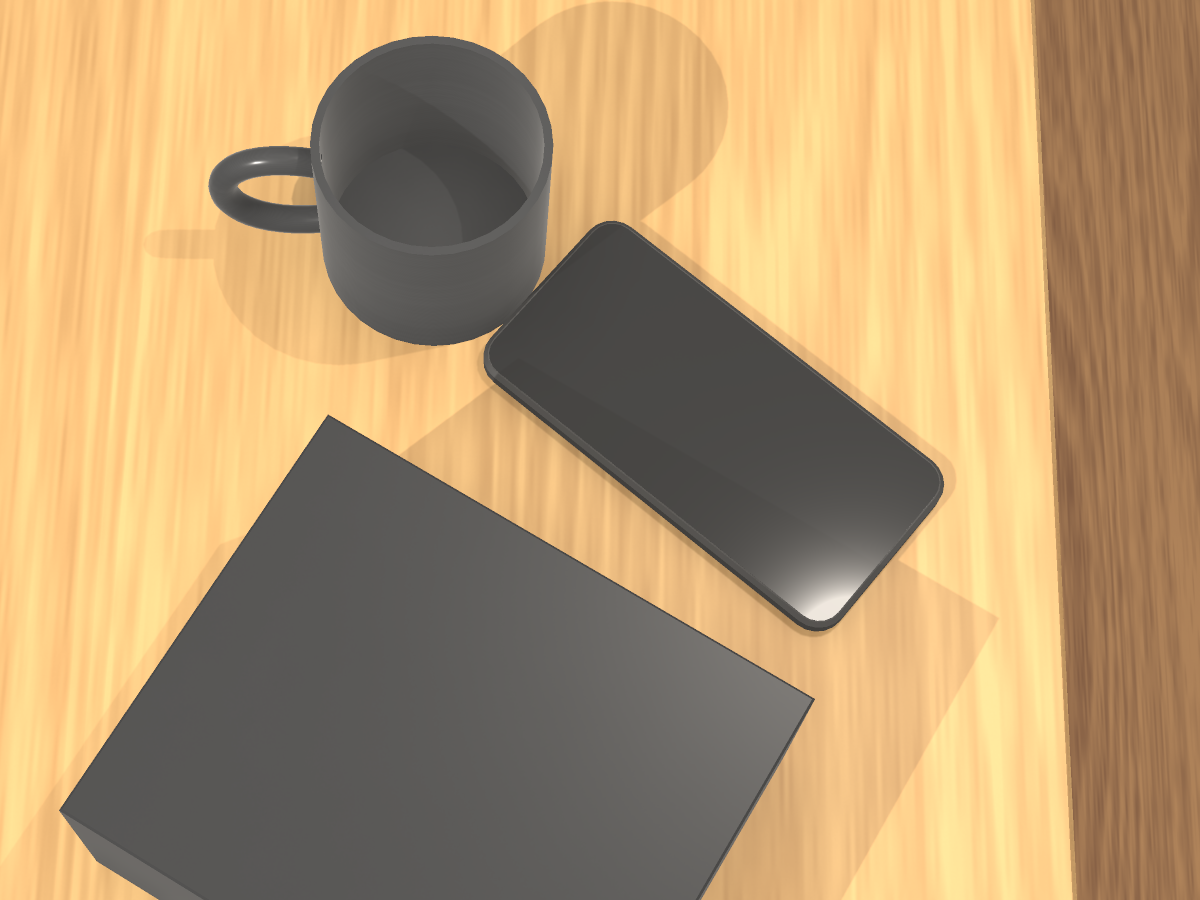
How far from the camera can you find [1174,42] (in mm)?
2021

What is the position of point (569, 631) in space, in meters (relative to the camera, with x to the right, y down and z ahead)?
(-0.009, 0.056, 0.794)

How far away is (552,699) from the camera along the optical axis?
0.79 meters

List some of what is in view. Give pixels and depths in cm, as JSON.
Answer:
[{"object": "phone", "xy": [714, 424], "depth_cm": 90.3}, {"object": "box", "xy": [427, 715], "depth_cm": 78.3}]

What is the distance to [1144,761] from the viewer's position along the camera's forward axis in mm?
1827

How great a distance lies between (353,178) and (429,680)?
0.23m

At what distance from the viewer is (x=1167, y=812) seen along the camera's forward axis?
1.82 metres

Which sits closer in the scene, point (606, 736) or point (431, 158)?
point (606, 736)

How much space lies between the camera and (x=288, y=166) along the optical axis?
0.86 meters

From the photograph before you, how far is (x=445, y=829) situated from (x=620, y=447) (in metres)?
0.18

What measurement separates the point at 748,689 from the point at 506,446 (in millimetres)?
158

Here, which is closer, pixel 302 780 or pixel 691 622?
pixel 302 780

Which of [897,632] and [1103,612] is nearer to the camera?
[897,632]

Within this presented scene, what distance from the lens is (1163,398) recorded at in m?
1.92

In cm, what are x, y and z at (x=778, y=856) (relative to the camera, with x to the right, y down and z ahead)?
(6.0, 13.6, 86.1)

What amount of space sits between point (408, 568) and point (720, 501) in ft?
0.46

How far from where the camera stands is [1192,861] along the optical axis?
180.5cm

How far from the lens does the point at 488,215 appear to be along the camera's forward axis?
930 mm
